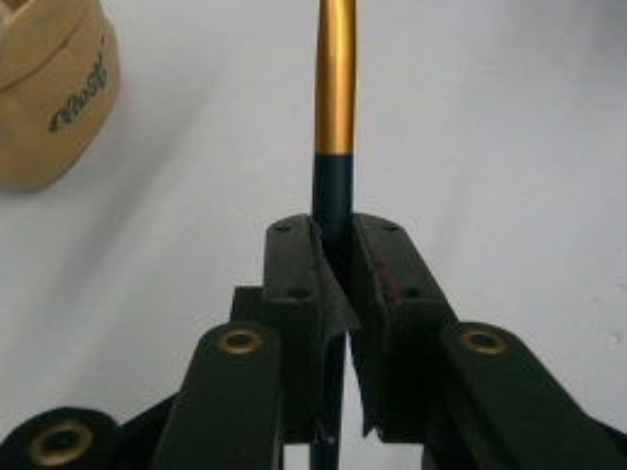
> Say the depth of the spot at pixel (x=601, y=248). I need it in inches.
9 inches, roughly.
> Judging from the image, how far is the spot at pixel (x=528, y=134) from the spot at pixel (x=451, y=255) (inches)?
About 3 inches, straight-line.
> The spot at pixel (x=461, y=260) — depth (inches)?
The spot at pixel (x=461, y=260) sits about 9 inches away.
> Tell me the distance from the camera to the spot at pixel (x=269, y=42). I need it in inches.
The depth is 10 inches.
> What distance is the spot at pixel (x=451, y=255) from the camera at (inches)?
About 9 inches.
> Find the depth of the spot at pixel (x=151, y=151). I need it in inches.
9 inches, roughly.
